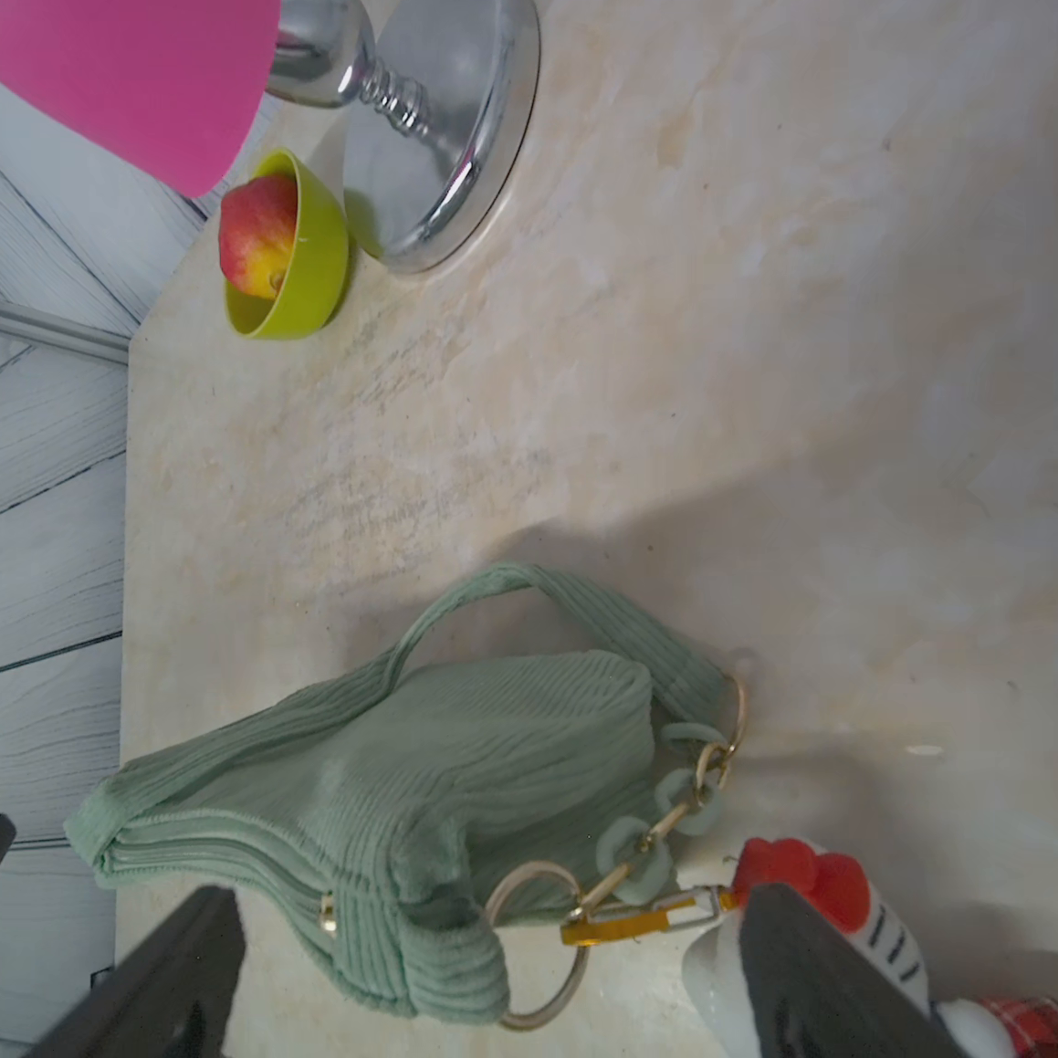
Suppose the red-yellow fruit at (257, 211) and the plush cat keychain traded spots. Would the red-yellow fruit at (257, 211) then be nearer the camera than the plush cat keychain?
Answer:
Yes
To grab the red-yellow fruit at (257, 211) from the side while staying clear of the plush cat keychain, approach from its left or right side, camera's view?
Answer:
Left
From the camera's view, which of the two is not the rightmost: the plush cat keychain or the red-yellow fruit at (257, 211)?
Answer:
The red-yellow fruit
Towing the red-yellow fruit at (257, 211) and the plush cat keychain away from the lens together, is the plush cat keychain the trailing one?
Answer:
Yes
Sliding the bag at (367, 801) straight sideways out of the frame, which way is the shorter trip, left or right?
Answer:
Left
